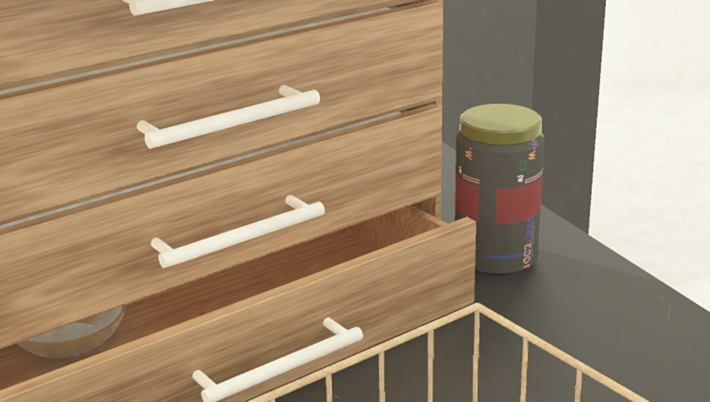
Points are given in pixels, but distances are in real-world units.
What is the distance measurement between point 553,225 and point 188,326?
48.5cm

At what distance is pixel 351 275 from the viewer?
86.3 centimetres

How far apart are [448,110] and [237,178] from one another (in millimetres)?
1750

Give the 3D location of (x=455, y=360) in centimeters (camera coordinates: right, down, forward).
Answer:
(8.6, 13.6, 89.8)

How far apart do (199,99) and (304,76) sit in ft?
0.31

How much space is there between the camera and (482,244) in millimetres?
1014

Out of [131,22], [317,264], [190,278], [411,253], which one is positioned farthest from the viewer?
[317,264]

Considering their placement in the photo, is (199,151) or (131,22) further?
(199,151)

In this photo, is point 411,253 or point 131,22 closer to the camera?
point 131,22

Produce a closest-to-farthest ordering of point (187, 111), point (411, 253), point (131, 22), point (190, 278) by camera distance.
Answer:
point (131, 22)
point (187, 111)
point (190, 278)
point (411, 253)

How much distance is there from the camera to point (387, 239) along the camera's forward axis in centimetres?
103.9

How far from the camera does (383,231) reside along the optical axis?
1.04 metres

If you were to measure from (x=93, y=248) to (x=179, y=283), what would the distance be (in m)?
0.08

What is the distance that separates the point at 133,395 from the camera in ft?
2.52

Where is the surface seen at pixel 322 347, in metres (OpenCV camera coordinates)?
(-0.025, 0.114, 0.823)

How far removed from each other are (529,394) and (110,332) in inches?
13.91

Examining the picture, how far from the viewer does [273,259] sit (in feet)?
3.46

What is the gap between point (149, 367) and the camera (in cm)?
77.0

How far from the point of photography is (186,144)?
2.568ft

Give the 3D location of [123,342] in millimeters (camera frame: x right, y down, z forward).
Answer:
(-202, 124, 919)

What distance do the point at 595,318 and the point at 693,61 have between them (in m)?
3.23

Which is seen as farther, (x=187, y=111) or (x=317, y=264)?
(x=317, y=264)

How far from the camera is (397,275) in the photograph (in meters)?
0.90
